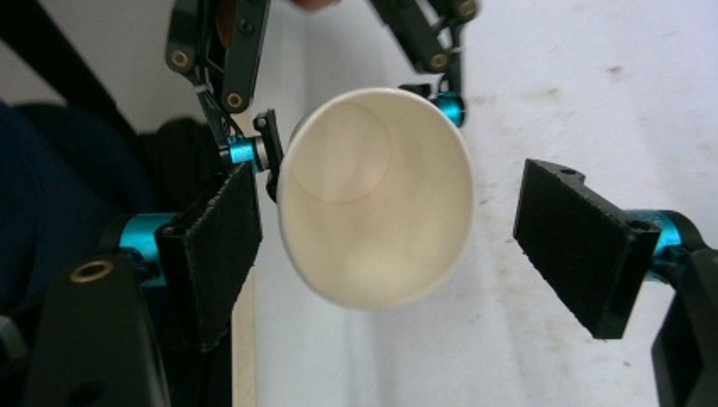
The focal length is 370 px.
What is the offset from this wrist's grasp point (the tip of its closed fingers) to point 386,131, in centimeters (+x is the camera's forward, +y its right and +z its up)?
(3.0, 0.2, 3.4)

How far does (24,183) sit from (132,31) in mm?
1110

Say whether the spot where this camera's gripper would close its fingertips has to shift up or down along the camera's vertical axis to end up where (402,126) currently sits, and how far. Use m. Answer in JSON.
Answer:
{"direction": "up", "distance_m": 0.035}

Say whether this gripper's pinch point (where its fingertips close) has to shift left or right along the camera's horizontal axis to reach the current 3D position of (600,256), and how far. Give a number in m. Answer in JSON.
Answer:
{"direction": "right", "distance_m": 0.041}

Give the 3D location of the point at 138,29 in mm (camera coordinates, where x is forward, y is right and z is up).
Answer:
(1095, -662, 519)

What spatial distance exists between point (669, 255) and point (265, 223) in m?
0.194

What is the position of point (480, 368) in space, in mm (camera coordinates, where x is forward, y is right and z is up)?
(195, 65, -88)

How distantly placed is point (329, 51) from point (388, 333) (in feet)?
0.648

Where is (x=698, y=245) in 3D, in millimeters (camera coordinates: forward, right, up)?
(74, 69, -9)

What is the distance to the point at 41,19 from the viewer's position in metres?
0.355

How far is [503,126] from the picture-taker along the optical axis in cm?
24.5

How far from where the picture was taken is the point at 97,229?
0.240 m

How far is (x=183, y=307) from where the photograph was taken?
0.238 feet

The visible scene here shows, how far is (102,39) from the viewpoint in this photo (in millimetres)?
1085

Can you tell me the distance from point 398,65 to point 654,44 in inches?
7.37

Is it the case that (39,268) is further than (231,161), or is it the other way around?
(39,268)

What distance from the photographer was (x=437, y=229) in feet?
0.432

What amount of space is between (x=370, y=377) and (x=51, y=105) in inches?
14.48

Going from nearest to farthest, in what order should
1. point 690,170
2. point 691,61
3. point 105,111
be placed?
point 690,170 → point 691,61 → point 105,111

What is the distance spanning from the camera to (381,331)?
0.203 metres

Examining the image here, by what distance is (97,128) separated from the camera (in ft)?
1.063

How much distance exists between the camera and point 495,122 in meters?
0.246

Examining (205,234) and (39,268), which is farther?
(39,268)

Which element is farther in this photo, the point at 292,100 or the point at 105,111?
the point at 105,111

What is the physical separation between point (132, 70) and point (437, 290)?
116.7 centimetres

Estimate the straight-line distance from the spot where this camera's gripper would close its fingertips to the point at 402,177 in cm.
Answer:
3.8

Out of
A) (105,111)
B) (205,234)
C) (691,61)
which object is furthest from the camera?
(105,111)
